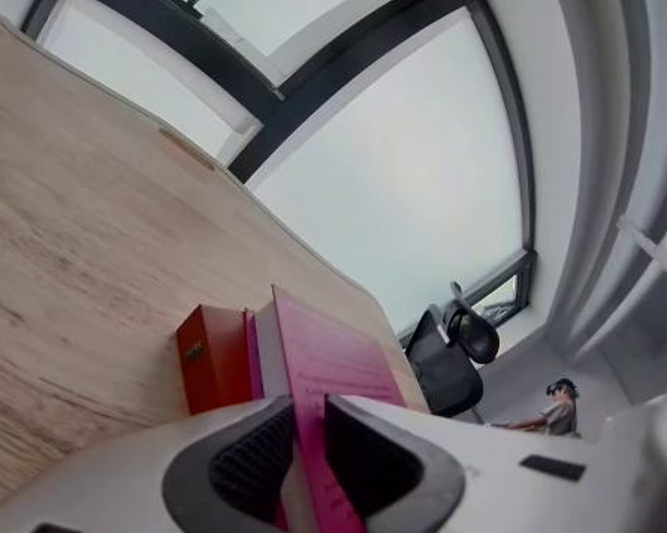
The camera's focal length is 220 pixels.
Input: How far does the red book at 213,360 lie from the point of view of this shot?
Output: Maybe 10.0 centimetres.
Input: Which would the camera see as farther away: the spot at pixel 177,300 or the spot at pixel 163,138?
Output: I'd go with the spot at pixel 163,138.
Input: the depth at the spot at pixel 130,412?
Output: Its depth is about 7.2 centimetres.
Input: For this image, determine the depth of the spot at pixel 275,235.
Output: I'd say 38.9 centimetres.
